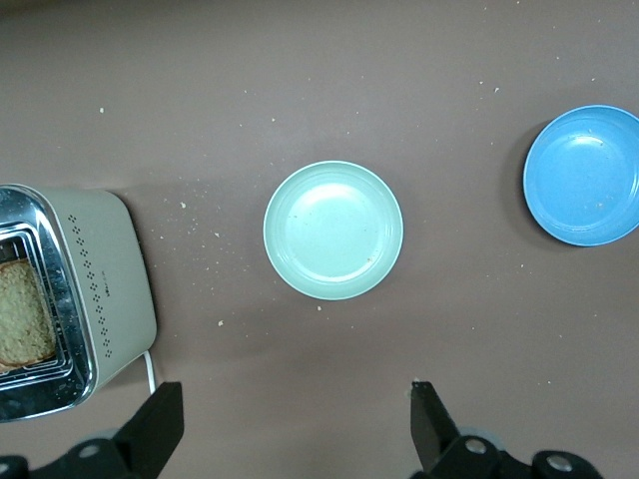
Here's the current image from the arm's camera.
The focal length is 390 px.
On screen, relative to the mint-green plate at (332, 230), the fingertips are lower.
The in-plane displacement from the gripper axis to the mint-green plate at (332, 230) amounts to 0.025 metres right and 0.047 metres up.
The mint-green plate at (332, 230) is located 0.414 metres from the end effector's fingertips.
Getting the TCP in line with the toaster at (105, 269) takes 0.251 metres left and 0.005 metres up.
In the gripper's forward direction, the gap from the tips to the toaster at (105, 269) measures 0.298 metres.
